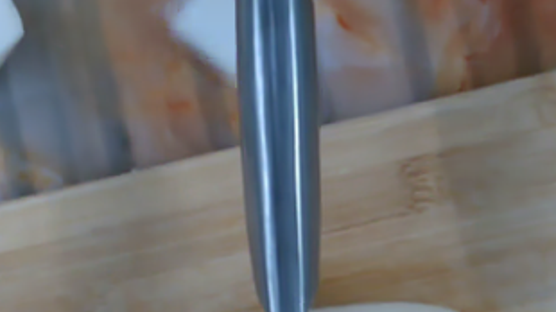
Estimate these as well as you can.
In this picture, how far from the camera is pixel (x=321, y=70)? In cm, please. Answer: 31.3 cm
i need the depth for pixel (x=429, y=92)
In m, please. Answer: 0.309 m
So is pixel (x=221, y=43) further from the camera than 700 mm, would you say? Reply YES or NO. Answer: NO
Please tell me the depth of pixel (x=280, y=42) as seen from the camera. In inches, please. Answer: 6.1 in
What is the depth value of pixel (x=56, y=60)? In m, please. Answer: 0.321 m
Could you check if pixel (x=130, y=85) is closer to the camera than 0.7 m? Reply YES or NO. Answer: YES
